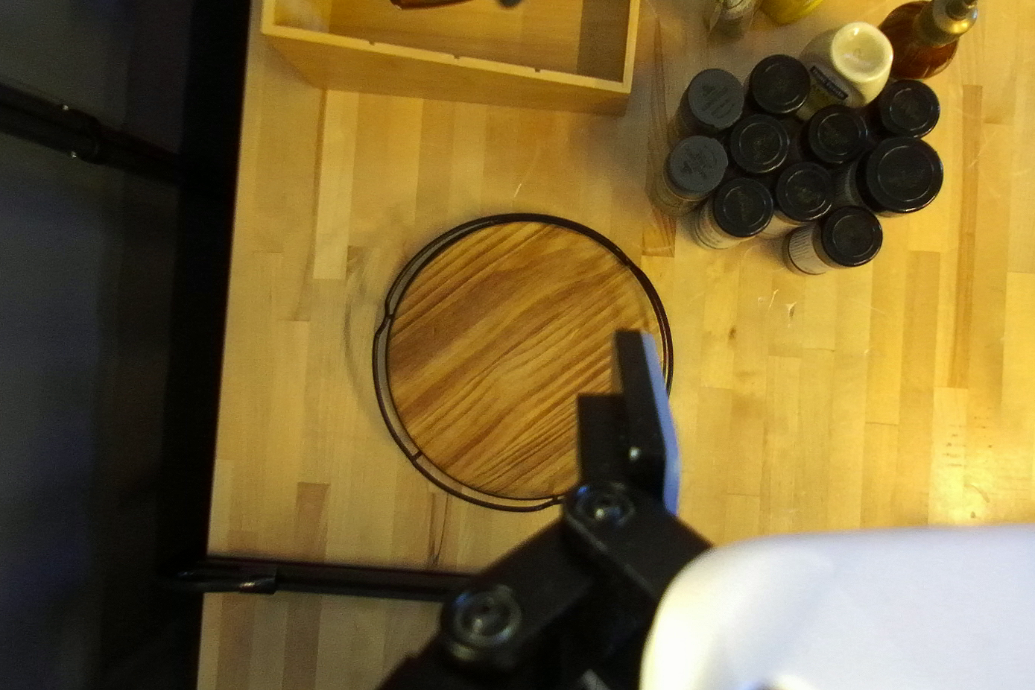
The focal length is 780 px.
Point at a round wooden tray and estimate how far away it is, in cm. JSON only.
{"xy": [511, 299], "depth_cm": 64.8}
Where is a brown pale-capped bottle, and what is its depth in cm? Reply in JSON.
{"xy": [923, 26], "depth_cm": 53.6}
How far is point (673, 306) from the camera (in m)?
0.670
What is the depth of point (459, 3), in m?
0.667
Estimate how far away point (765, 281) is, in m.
0.669
